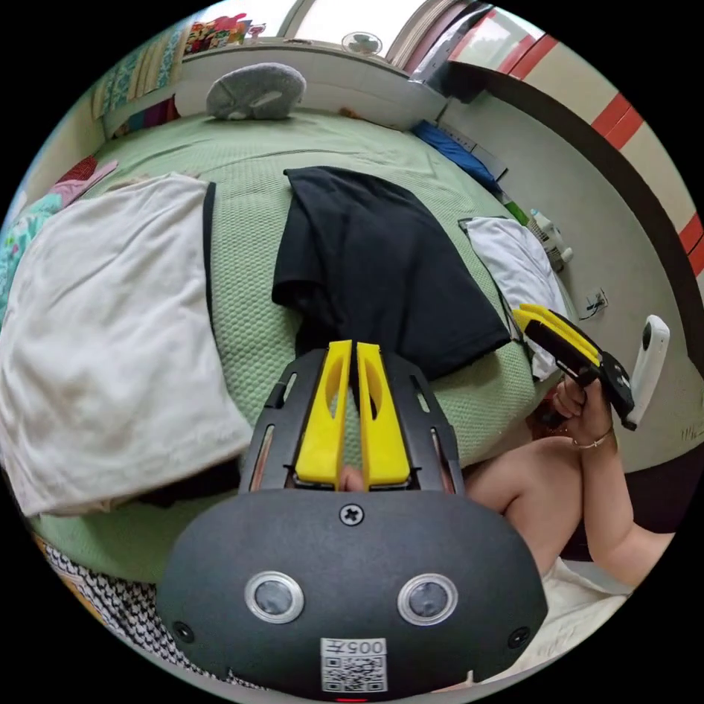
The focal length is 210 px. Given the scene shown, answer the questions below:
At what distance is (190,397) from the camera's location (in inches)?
5.01

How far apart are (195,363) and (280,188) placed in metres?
0.412

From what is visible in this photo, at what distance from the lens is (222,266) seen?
0.256 m

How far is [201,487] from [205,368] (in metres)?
0.122

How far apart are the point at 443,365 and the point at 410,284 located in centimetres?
14.3

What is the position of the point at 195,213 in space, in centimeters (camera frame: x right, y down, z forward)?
(-20.7, -18.1, 19.2)

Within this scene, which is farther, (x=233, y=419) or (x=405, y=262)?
(x=405, y=262)

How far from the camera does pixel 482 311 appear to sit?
0.341 m

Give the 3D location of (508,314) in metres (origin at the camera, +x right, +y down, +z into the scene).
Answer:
(0.380, -0.093, 0.416)

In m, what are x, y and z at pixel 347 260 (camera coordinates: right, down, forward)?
(-0.007, -0.139, 0.298)

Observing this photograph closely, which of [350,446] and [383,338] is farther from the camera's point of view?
[383,338]

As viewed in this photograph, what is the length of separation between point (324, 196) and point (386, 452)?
41.1 centimetres

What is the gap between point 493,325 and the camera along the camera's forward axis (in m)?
0.313

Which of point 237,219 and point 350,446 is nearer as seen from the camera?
point 350,446

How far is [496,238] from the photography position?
1.444 ft

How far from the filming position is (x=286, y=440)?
70mm

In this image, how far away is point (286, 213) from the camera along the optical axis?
1.072ft

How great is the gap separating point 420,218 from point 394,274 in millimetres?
228

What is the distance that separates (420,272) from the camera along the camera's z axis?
0.346 m

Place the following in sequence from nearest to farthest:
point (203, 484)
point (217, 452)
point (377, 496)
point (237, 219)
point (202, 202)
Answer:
point (377, 496), point (217, 452), point (203, 484), point (202, 202), point (237, 219)

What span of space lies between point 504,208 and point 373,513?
1.690m

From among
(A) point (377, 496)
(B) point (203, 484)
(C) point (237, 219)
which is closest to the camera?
(A) point (377, 496)

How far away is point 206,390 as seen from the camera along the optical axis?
0.454 ft
